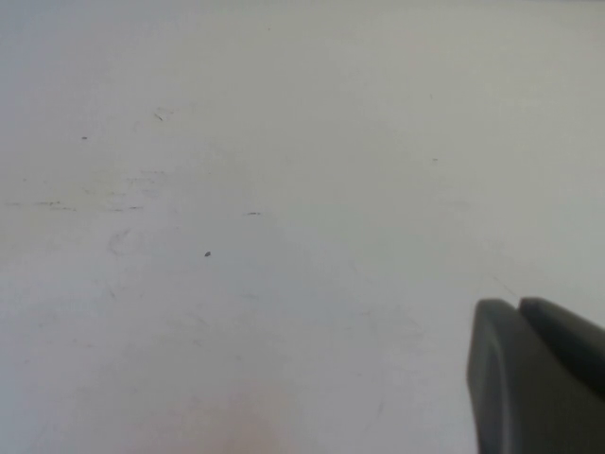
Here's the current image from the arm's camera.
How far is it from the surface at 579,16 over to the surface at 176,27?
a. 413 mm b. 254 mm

a

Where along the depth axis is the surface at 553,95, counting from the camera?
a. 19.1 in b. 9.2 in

a

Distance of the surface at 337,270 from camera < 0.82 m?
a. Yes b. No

a

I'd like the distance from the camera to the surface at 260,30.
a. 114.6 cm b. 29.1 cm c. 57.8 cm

c

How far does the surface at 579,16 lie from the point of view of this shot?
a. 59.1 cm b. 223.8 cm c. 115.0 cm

a

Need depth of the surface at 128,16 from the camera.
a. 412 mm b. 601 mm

b

